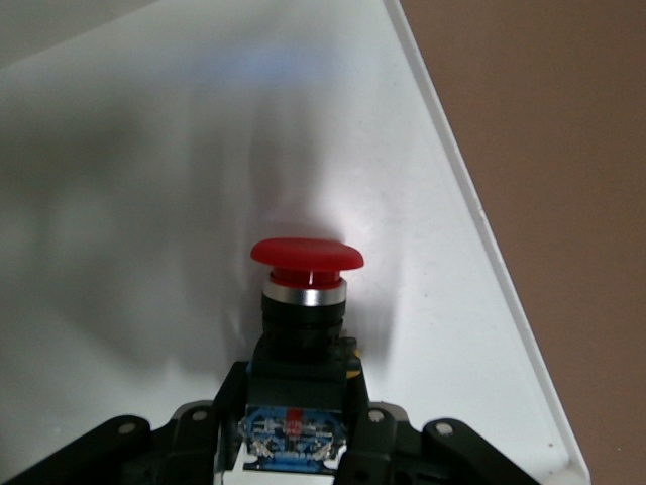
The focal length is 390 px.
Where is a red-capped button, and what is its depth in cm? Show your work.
Location: (306, 263)
Edge pixels: (257, 261), (362, 265)
Span in the image = sqrt((362 - 257)**2 + (265 - 261)**2) = 105 px
True span ~ 3.8 cm
Distance from the camera = focal length * true span / span in the image = 390 * 3.8 / 105 = 14.1 cm
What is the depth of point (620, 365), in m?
0.190
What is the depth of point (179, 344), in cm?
16.0
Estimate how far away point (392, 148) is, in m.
0.157
